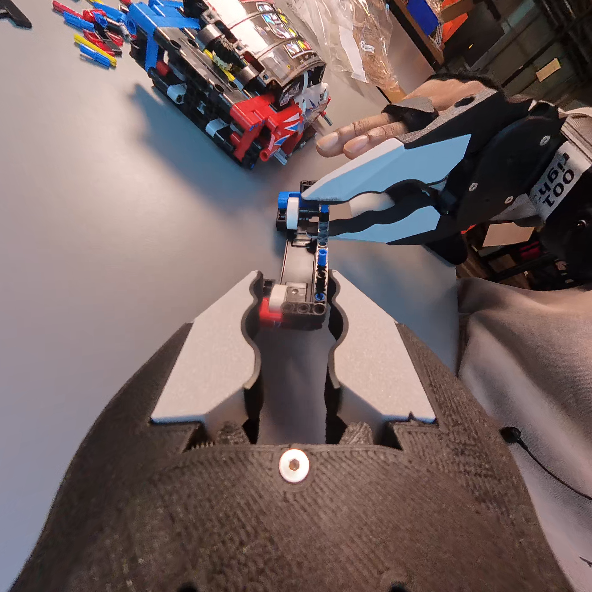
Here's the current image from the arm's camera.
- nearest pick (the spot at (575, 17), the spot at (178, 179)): the spot at (178, 179)
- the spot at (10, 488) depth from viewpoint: 3.3 in
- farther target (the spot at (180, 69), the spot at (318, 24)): the spot at (318, 24)
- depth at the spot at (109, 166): 5.8 in
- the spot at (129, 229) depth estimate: 5.5 in
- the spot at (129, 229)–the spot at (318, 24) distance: 19.6 in
